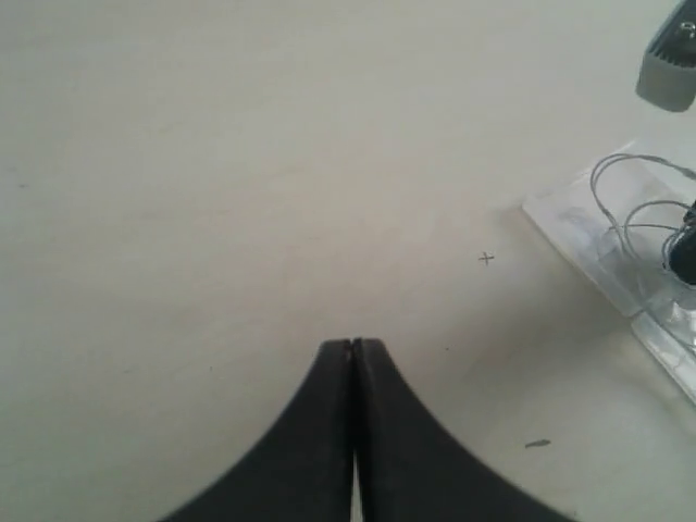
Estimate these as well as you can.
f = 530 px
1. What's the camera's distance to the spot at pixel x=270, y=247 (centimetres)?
roughly 33.0cm
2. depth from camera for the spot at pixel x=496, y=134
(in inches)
roughly 15.9in
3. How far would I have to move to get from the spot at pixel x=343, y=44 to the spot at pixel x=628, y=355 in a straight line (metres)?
roughly 0.310m
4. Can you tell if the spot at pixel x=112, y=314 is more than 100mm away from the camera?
yes
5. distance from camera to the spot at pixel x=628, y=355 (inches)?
roughly 12.4in
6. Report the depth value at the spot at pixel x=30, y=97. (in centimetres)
roughly 37.6cm
